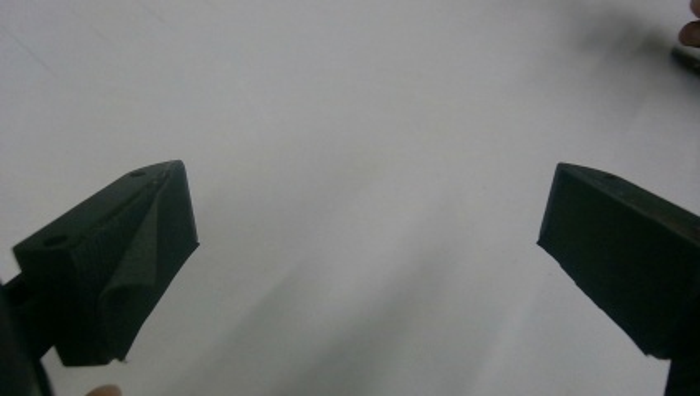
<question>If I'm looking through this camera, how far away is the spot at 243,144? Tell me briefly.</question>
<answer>Roughly 161 millimeters.</answer>
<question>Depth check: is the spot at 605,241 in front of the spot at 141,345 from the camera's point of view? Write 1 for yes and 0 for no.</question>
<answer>1</answer>
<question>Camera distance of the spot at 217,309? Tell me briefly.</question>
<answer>121 millimeters or so.</answer>
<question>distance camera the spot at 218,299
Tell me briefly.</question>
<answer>The camera is 123 millimeters from the spot at 218,299.</answer>
